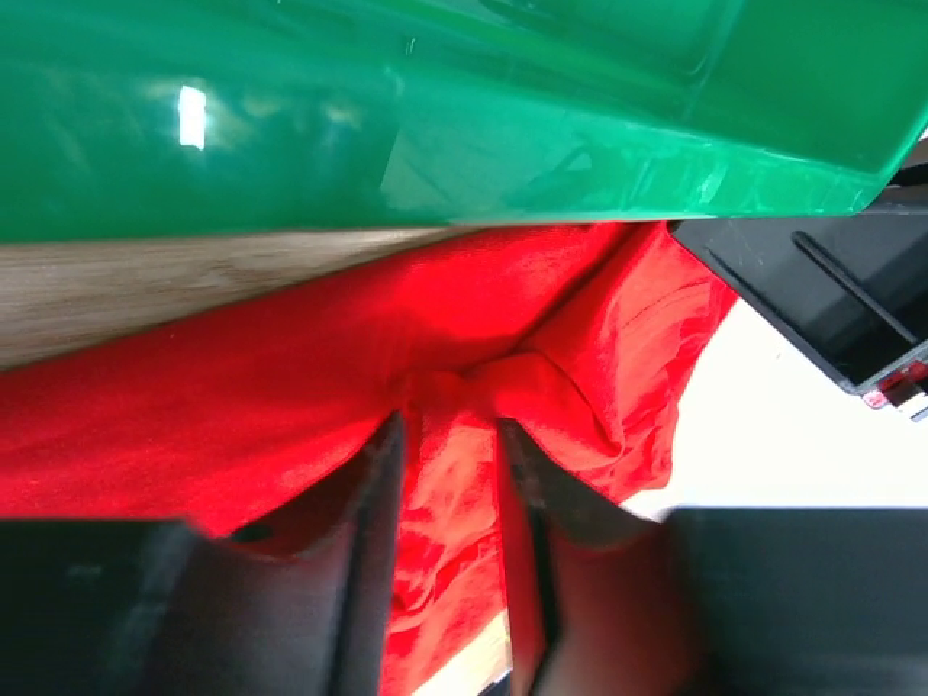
how far do I still have to push forward to be even with the red cloth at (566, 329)
(in cm) Roughly is fine. Just the number. -> 4
Which way is the red cloth from the fingertips, left or right, and how far in cm? Roughly is fine. -> 3 to the right
